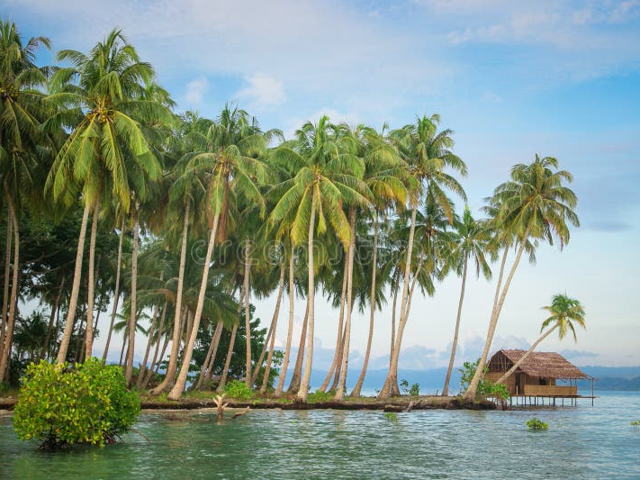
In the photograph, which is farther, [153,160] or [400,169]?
[400,169]

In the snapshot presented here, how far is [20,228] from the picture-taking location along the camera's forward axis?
3364 centimetres

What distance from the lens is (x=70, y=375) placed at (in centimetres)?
1732

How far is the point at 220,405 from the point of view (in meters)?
26.3

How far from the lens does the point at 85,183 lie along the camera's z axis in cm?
2770

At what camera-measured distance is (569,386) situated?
53.1 metres

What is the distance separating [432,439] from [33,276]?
26862 millimetres

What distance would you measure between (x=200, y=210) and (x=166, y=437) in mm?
16223

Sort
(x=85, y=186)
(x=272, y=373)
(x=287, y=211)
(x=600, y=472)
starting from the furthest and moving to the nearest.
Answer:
(x=272, y=373) → (x=287, y=211) → (x=85, y=186) → (x=600, y=472)

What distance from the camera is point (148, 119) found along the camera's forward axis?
29.5m

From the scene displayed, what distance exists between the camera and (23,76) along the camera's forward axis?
92.1 ft

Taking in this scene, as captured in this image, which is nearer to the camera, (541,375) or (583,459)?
(583,459)

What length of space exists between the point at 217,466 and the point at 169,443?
14.0ft

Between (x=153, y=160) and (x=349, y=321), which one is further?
(x=349, y=321)

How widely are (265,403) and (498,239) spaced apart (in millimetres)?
19729

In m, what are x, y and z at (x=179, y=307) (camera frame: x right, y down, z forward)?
(-7.25, 3.48, 32.99)

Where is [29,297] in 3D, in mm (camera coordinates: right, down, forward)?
(-18583, 3682, 40951)

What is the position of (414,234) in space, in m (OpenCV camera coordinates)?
(6.64, -0.38, 44.68)

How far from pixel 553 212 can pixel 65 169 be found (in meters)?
29.0

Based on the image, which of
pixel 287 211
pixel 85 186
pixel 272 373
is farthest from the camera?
pixel 272 373

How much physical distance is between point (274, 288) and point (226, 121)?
1612 centimetres

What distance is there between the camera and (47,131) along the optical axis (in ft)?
92.8

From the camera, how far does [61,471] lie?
14932 mm
